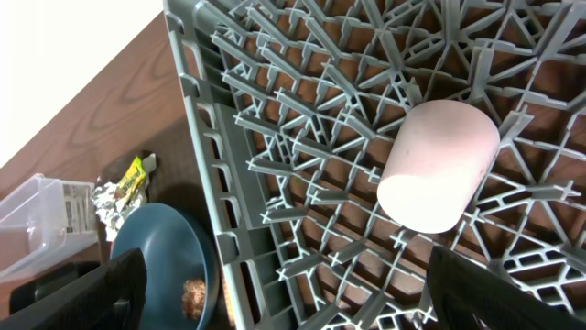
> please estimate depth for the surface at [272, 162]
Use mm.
324 mm
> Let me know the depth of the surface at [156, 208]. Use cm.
42.4 cm
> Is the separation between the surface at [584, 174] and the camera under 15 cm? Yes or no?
no
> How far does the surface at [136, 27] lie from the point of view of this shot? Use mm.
558 mm
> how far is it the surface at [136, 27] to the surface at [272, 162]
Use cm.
44.0 cm
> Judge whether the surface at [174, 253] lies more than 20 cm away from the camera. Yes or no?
yes
